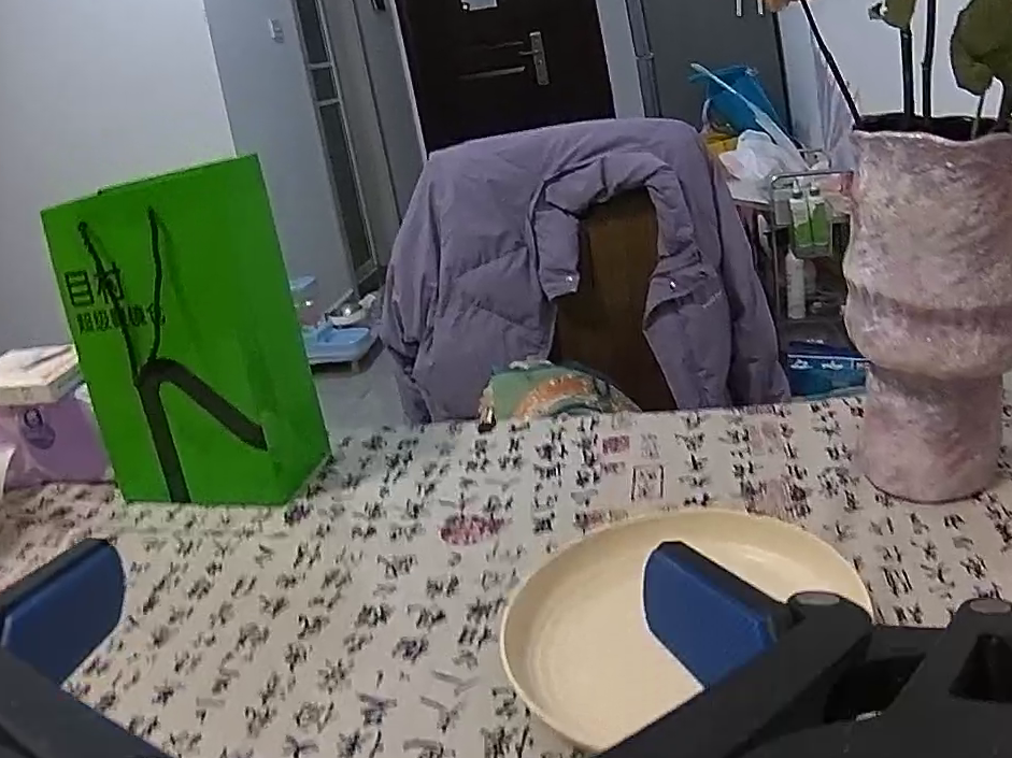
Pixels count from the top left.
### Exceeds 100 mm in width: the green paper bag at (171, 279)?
yes

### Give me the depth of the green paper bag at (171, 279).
24.0 in

